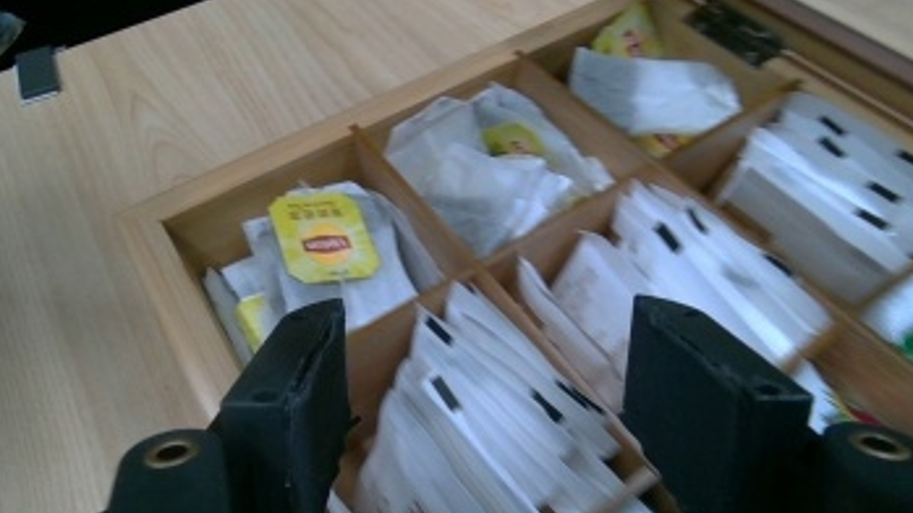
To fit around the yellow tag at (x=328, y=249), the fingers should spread 3 cm.
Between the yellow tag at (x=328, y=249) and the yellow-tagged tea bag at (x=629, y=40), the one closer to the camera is the yellow tag.
